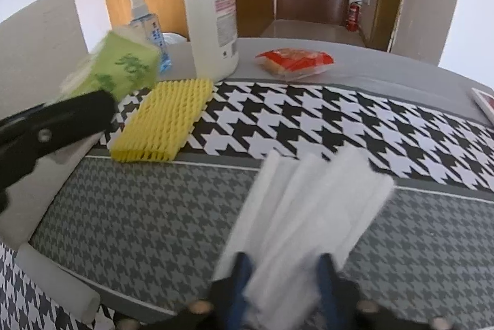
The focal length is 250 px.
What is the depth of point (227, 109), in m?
0.216
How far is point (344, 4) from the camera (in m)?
2.644
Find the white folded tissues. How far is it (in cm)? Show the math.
Location: (311, 204)
Edges: (247, 197), (344, 263)
Apparent size = sqrt((344 - 247)^2 + (263 - 197)^2) = 117 px
Physical size ≈ 7.0 cm
Distance from the camera = focal length * physical size / apparent size = 250 * 7.0 / 117 = 15.0 cm
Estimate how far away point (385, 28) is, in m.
1.969
